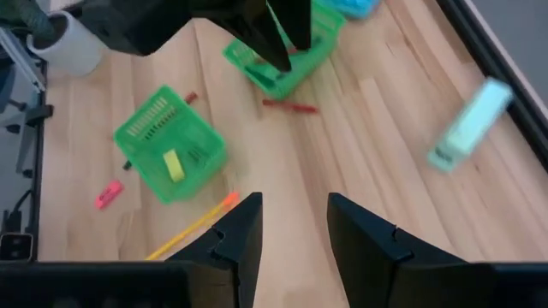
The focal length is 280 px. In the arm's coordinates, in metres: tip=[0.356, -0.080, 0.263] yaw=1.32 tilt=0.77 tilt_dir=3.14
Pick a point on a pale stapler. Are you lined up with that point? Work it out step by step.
Pale stapler: at (470, 127)
Spot straight below the gripper: (328, 247)
Gap right in the image ≈ 0.170 m
Gap up in the image ≈ 0.122 m
Image right, in the arm's axes = (cos(yaw), sin(yaw)) = (cos(1.32), sin(1.32)) = (0.248, 0.969)
Image up, in the arm's axes = (-sin(yaw), cos(yaw)) = (-0.969, 0.248)
Move = gap right * image right + gap up * image up = 0.170 * (0.248, 0.969) + 0.122 * (-0.969, 0.248) = (-0.076, 0.195) m
New position = tip + move = (0.356, -0.080) + (-0.076, 0.195) = (0.280, 0.115) m
Distance to move = sqrt((-0.076)^2 + 0.195^2) = 0.209 m
Lined up (within 0.02 m)? 0.209 >= 0.02, so no
